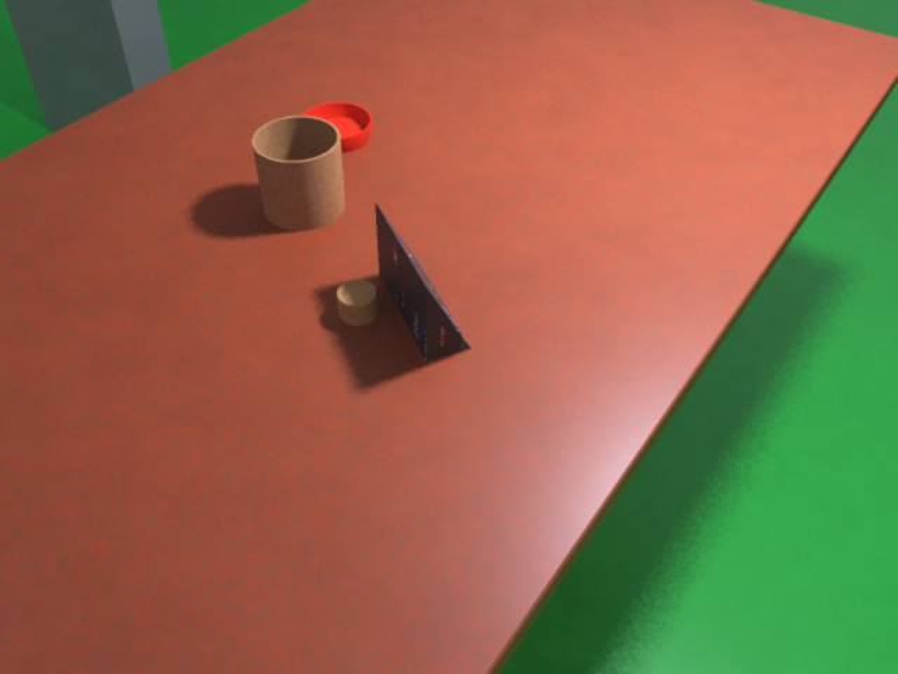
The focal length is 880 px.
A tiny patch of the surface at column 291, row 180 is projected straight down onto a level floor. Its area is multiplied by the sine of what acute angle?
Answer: 0°
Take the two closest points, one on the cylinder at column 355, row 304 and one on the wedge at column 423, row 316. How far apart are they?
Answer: 0.7 inches
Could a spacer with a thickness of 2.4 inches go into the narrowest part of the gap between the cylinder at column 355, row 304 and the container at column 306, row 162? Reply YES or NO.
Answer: YES
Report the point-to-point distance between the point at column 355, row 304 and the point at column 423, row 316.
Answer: 3.1 inches
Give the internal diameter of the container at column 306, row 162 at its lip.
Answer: 3.3 inches
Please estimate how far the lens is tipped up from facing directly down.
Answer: 46°
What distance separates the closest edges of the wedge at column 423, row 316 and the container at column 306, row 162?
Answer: 3.9 inches
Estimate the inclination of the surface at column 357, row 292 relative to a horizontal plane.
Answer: 0°
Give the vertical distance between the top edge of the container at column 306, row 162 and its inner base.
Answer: 3.2 inches
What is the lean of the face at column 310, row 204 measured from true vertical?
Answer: 1°
